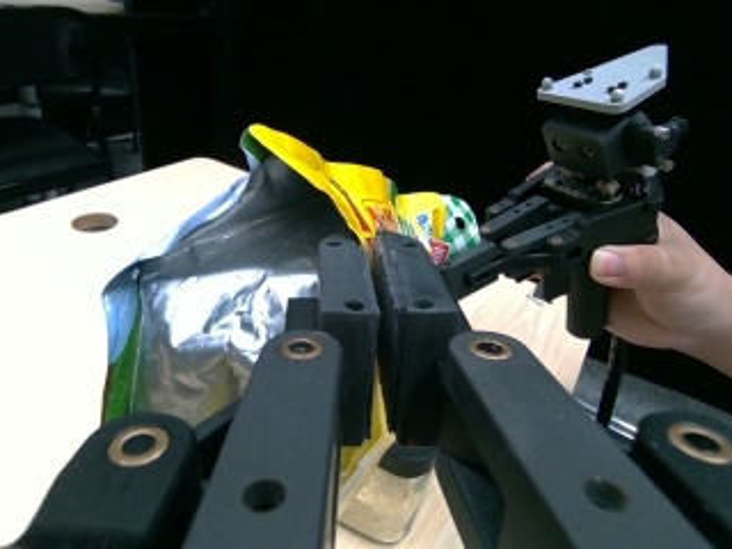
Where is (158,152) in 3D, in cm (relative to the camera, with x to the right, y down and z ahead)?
(-72.5, -42.8, 169.0)

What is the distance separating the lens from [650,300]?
0.27 metres

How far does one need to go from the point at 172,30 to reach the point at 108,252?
1.12 m

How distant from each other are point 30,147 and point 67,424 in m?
1.17

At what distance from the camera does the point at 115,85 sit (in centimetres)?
164.4

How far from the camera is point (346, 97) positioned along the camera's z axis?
1258 mm

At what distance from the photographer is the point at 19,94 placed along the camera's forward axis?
4.946ft

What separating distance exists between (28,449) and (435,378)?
32.8cm

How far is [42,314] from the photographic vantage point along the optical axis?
0.41 metres

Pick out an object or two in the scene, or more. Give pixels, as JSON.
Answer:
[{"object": "bag", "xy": [227, 300]}]

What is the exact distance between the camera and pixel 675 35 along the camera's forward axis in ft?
3.04

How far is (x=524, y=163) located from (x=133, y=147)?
138.2 centimetres

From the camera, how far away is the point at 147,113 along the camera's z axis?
1.64m

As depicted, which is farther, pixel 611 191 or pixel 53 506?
pixel 611 191

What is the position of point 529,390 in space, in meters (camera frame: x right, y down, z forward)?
(0.021, 0.015, 0.066)

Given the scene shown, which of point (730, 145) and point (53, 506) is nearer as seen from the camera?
point (53, 506)

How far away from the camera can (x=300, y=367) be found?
0.07 meters

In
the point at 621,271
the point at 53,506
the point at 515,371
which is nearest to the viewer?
the point at 53,506
